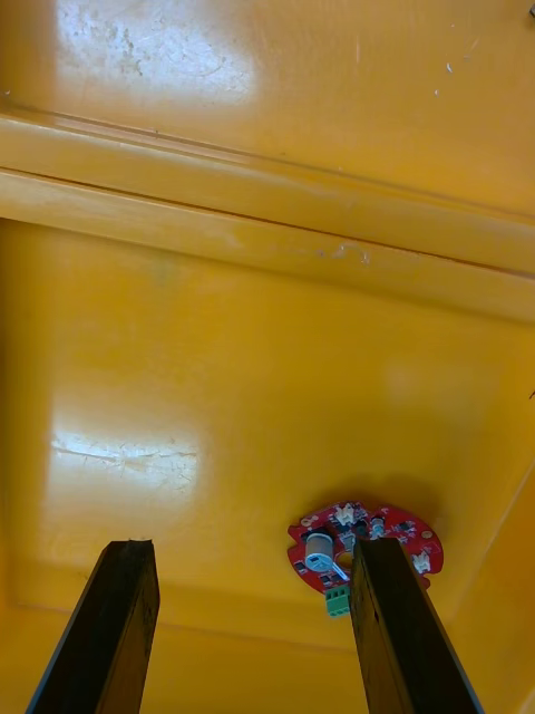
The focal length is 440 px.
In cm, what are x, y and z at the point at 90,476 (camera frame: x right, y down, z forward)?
(-9.8, 7.7, 25.6)

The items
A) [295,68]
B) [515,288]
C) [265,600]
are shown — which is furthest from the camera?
[265,600]

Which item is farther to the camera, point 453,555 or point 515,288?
point 453,555

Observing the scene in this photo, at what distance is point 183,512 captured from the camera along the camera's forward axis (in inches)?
10.43

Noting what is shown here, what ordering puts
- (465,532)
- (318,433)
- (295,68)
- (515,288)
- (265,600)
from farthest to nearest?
(265,600)
(465,532)
(318,433)
(515,288)
(295,68)

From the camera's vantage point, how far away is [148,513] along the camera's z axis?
0.27 m

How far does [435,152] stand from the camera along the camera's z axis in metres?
0.19

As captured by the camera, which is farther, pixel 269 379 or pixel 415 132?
pixel 269 379

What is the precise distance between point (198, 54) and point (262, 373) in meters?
0.15

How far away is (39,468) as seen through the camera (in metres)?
0.26

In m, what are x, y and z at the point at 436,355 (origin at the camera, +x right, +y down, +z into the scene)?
(0.093, 0.005, 0.226)

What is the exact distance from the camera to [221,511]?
0.26 metres

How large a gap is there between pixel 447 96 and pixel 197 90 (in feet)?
0.35

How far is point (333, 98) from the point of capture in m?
0.18

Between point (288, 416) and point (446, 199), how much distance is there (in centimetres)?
13.3

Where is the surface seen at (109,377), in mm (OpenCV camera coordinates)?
(-78, 17, 233)

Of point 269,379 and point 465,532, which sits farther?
point 465,532

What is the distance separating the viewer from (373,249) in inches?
7.82

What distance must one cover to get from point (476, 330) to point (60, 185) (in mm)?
208

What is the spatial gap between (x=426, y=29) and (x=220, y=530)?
275mm

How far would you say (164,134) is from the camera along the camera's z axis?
191 millimetres

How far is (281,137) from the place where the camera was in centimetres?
19.1

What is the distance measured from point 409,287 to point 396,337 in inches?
1.15
